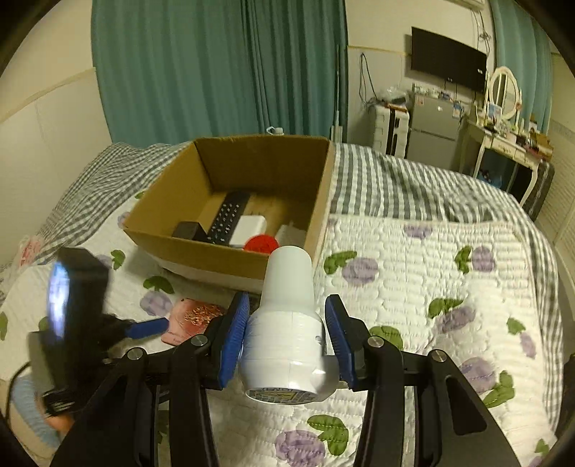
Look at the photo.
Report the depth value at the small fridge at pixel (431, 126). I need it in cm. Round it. 124 cm from the camera.
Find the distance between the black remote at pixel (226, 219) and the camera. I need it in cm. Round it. That's 32 cm.
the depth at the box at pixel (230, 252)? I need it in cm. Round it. About 18 cm.
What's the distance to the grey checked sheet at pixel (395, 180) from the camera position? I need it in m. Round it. Approximately 0.38 m.
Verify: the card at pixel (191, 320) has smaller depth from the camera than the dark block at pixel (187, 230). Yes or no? yes
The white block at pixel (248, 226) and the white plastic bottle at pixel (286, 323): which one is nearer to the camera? The white plastic bottle is closer to the camera.
